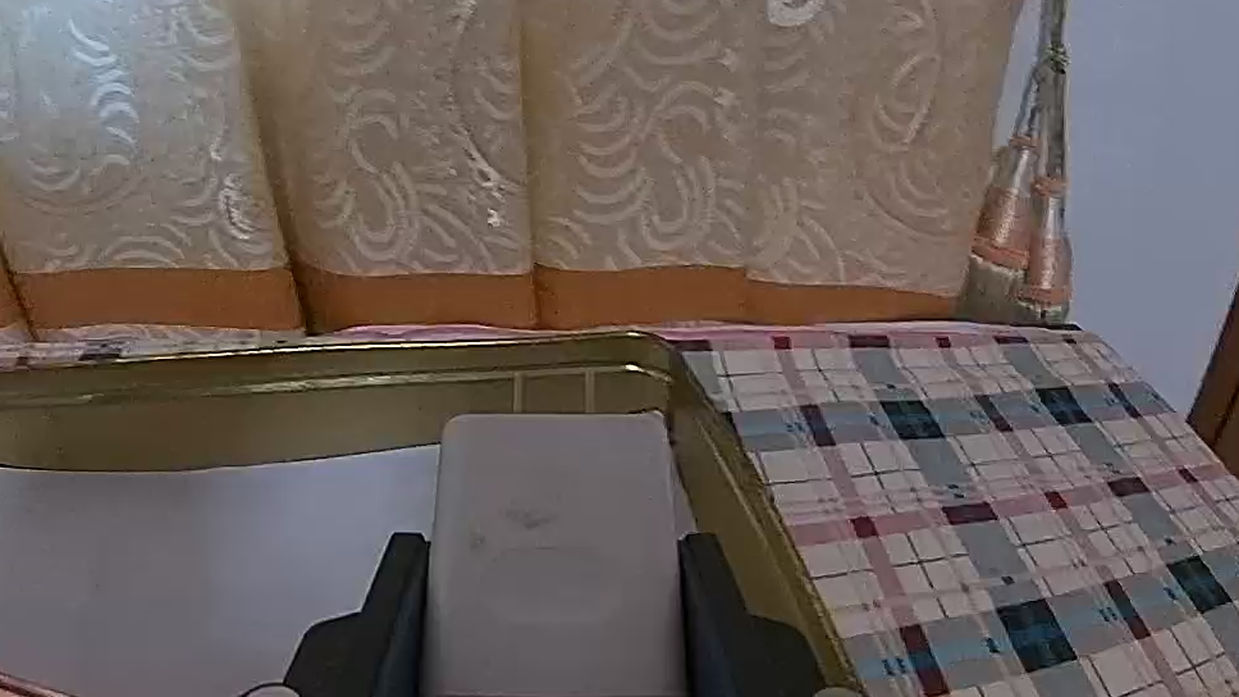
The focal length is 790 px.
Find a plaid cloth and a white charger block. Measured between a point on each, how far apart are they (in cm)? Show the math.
Plaid cloth: at (1025, 547), depth ≈ 21.9 cm
White charger block: at (556, 570), depth ≈ 10.7 cm
Offset in the image plane ≈ 15.9 cm
Depth offset = 21.9 − 10.7 = 11.2 cm
Total distance = √(offset in the image plane² + depth offset²) = √(15.9² + 11.2²) = 19.4 cm
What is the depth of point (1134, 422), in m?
0.278
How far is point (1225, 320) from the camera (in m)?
0.441
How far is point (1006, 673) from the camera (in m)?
0.178
